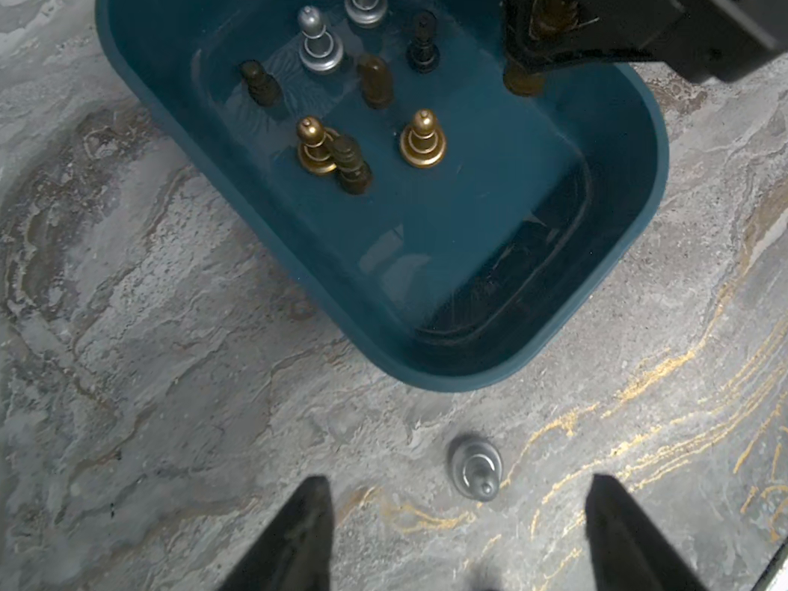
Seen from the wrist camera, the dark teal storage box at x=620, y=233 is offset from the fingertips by 6.5 cm right.
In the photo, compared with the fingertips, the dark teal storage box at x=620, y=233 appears higher.
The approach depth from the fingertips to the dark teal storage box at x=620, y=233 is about 12.2 cm.
